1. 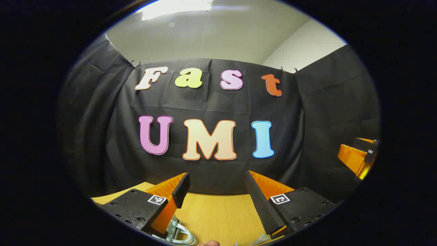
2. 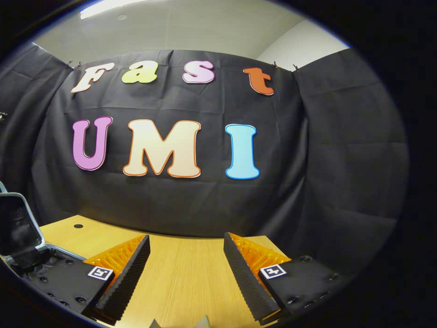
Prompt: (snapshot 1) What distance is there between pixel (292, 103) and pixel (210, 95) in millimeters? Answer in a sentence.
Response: In the real scene, pixel (292, 103) and pixel (210, 95) are separated by 718 millimeters, point to point.

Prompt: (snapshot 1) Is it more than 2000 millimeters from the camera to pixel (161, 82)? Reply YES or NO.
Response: NO.

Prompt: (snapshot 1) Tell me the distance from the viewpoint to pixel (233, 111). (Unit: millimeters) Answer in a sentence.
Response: Pixel (233, 111) is at a depth of 740 millimeters.

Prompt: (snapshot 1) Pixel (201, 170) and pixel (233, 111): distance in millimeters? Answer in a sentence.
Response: Between pixel (201, 170) and pixel (233, 111), the distance is 497 millimeters.

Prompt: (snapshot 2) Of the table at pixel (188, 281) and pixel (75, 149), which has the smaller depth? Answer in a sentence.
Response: Weighing the table at pixel (188, 281) against pixel (75, 149) for camera distance, the nearer is the table at pixel (188, 281).

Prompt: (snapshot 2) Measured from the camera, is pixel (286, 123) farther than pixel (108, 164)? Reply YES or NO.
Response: YES.

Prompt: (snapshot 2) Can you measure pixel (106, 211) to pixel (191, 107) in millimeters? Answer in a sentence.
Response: From pixel (106, 211) to pixel (191, 107) it is 755 millimeters.

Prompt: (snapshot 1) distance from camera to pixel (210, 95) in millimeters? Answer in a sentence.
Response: The camera is separated from pixel (210, 95) by 749 millimeters.

